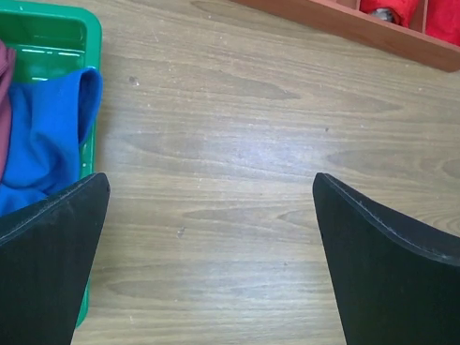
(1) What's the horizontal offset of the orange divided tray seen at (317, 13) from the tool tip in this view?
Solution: Right: 10.3 cm.
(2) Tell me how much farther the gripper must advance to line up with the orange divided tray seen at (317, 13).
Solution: ~26.6 cm.
